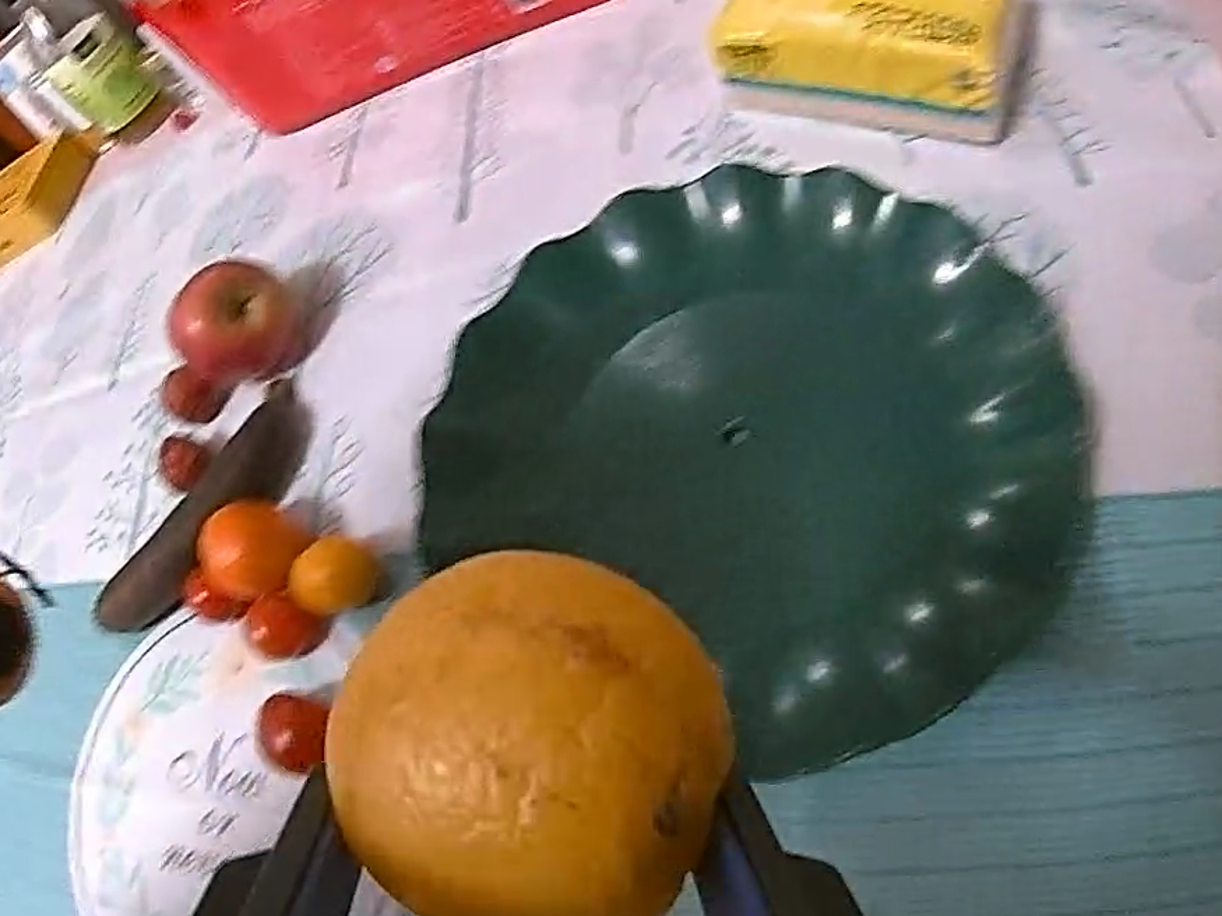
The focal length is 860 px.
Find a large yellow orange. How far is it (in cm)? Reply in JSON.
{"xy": [525, 730], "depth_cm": 8.8}
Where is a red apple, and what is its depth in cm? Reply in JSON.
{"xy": [231, 320], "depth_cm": 38.5}
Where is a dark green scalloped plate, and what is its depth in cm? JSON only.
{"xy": [789, 402], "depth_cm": 29.3}
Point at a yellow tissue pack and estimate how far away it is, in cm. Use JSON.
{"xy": [837, 37], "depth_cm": 29.6}
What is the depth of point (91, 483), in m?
0.462
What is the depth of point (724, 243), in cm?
32.2
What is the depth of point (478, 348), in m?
0.340
